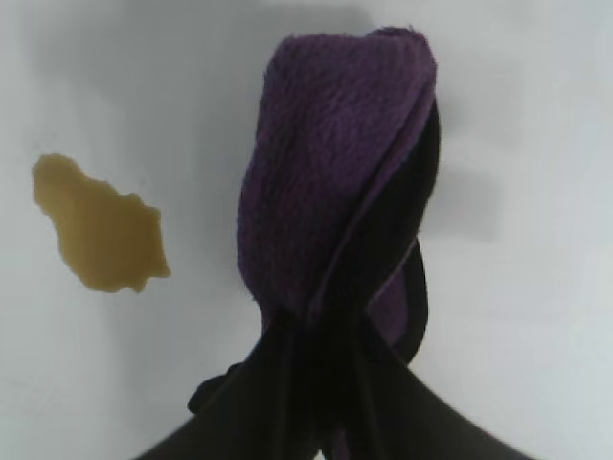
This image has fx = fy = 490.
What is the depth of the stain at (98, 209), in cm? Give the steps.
True size ≈ 6.2 cm
Edges: (76, 162), (138, 291)
Apparent size = √((138 − 76)² + (291 − 162)²) = 143 px
Distance = focal length × true size ÷ apparent size = 490 × 6.2 ÷ 143 = 21.2 cm
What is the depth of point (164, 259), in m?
0.213
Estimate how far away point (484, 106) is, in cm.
16.5
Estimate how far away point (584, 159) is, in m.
0.161
